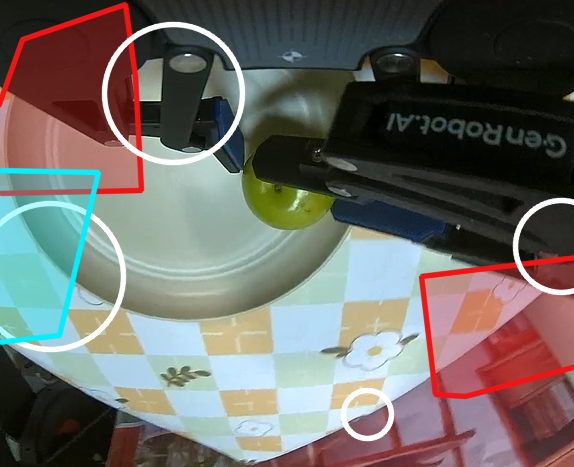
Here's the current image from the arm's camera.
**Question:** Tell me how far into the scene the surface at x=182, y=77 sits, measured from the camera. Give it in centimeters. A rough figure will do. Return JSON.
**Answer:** {"value_cm": 6}

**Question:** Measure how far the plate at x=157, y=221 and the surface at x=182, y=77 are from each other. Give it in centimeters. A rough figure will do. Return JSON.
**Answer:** {"value_cm": 14}

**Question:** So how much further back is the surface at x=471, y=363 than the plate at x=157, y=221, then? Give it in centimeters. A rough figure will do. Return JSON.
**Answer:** {"value_cm": 50}

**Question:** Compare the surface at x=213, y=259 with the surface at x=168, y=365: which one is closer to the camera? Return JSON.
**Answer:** {"value": "surface at x=213, y=259"}

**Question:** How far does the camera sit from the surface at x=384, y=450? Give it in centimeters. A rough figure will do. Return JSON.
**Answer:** {"value_cm": 62}

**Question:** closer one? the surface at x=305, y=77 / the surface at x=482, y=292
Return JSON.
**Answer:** {"value": "surface at x=305, y=77"}

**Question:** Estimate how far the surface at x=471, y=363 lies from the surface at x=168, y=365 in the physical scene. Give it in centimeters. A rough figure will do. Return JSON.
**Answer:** {"value_cm": 70}

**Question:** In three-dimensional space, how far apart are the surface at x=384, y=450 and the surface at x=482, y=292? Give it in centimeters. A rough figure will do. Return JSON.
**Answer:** {"value_cm": 54}

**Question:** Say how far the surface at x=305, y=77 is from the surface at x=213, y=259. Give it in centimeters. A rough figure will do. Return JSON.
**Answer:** {"value_cm": 12}

